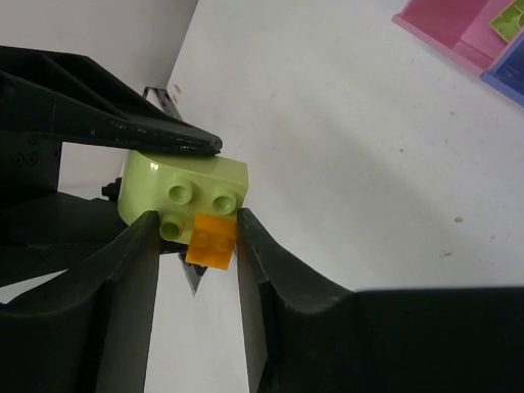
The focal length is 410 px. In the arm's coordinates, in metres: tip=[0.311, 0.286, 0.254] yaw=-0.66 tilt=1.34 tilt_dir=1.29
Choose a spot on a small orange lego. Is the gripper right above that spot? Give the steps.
Small orange lego: at (213, 241)
Going straight down, the gripper lands at: (497, 236)
Error right in the picture ≈ 0.005 m, ignoring height (the point only appears left of the landing spot because of the viewpoint)
Error up in the picture ≈ -0.008 m
Picture right, in the arm's axes = (cos(yaw), sin(yaw)) = (cos(-0.66), sin(-0.66)) = (0.790, -0.613)
Picture up, in the arm's axes = (-sin(yaw), cos(yaw)) = (0.613, 0.790)
Move = error right · picture right + error up · picture up = 0.005 · (0.790, -0.613) + (-0.008) · (0.613, 0.790) = (-0.001, -0.009) m
Target = tip + move = (0.311, 0.286) + (-0.001, -0.009) = (0.310, 0.277) m
Distance to move = √((-0.001)² + (-0.009)²) = 0.009 m
Lined up (within 0.02 m)? 0.009 < 0.02, so yes
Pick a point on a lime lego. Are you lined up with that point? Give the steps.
Lime lego: at (181, 183)
Going straight down, the gripper lands at: (497, 236)
Error right in the picture ≈ 0.007 m, ignoring height (the point only appears left of the landing spot because of the viewpoint)
Error up in the picture ≈ 0.011 m
Picture right, in the arm's axes = (cos(yaw), sin(yaw)) = (cos(-0.66), sin(-0.66)) = (0.790, -0.613)
Picture up, in the arm's axes = (-sin(yaw), cos(yaw)) = (0.613, 0.790)
Move = error right · picture right + error up · picture up = 0.007 · (0.790, -0.613) + 0.011 · (0.613, 0.790) = (0.012, 0.004) m
Target = tip + move = (0.311, 0.286) + (0.012, 0.004) = (0.323, 0.290) m
Distance to move = √(0.012² + 0.004²) = 0.013 m
Lined up (within 0.02 m)? 0.013 < 0.02, so yes
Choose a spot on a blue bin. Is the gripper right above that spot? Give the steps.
Blue bin: at (520, 70)
Going straight down, the gripper lands at: (497, 236)
Error right in the picture ≈ 0.049 m
Error up in the picture ≈ 0.085 m
Picture right, in the arm's axes = (cos(yaw), sin(yaw)) = (cos(-0.66), sin(-0.66)) = (0.790, -0.613)
Picture up, in the arm's axes = (-sin(yaw), cos(yaw)) = (0.613, 0.790)
Move = error right · picture right + error up · picture up = 0.049 · (0.790, -0.613) + 0.085 · (0.613, 0.790) = (0.091, 0.037) m
Target = tip + move = (0.311, 0.286) + (0.091, 0.037) = (0.402, 0.323) m
Distance to move = √(0.091² + 0.037²) = 0.098 m
Lined up (within 0.02 m)? 0.098 ≥ 0.02, so no
